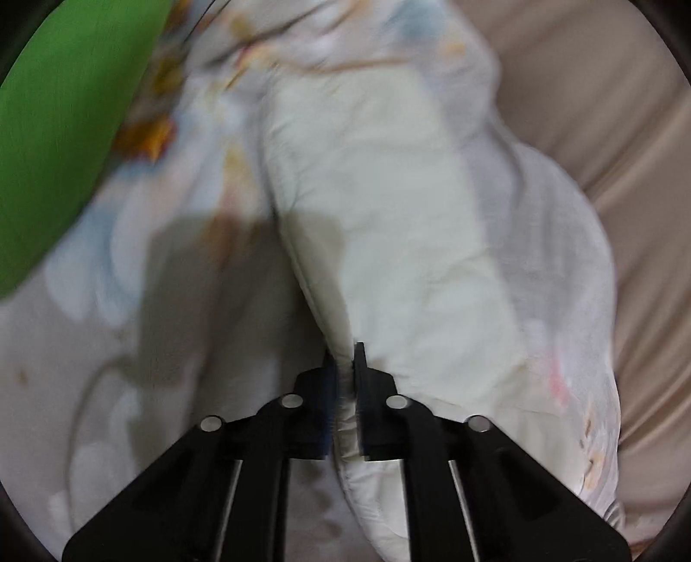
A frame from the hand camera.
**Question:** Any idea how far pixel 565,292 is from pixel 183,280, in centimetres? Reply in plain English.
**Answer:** approx 38.6cm

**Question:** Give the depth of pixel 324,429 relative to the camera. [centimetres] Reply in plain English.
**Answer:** About 6.9cm.

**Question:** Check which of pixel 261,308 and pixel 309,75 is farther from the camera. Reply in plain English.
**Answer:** Pixel 309,75.

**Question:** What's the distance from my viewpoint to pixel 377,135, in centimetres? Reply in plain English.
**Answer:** That's 17.6cm.

